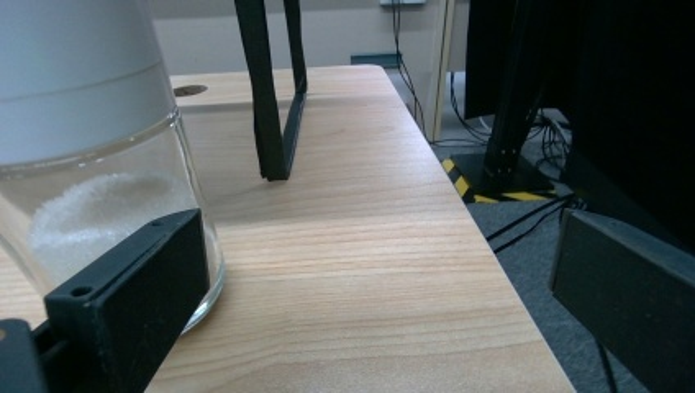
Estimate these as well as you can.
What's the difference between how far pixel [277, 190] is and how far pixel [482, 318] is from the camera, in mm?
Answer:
about 104 mm
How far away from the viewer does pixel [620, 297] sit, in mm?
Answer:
about 71 mm
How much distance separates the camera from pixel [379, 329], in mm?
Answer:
about 160 mm
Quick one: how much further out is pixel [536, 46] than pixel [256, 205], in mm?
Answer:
about 882 mm
